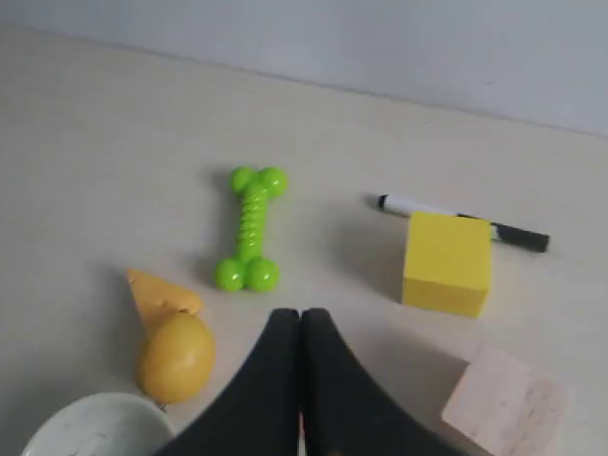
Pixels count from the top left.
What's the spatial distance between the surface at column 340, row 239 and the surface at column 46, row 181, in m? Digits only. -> 0.347
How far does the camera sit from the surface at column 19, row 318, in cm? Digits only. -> 47.8
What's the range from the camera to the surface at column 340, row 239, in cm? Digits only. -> 47.5
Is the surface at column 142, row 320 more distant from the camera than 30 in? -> No
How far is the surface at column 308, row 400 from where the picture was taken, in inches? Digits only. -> 3.6
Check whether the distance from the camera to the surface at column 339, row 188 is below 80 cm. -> Yes
